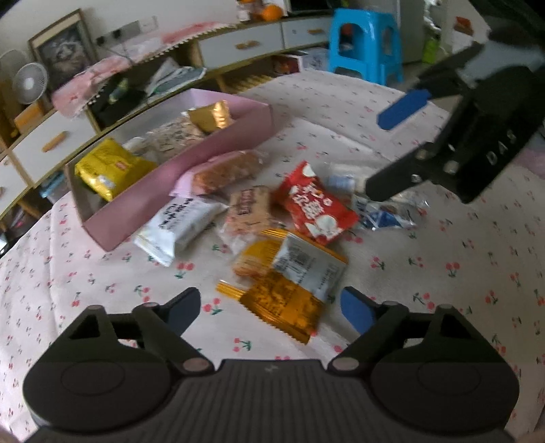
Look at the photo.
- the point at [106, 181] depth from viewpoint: 0.21 m
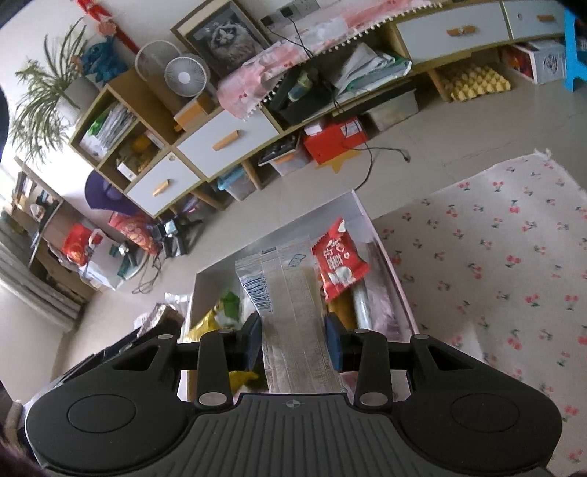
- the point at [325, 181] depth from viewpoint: 0.96 m
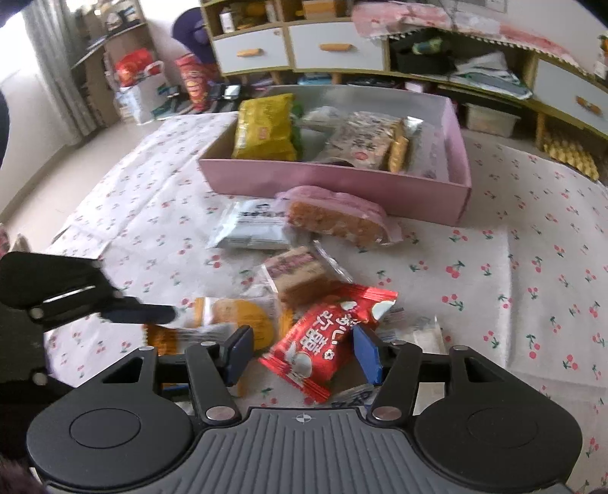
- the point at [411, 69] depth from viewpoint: 0.76 m
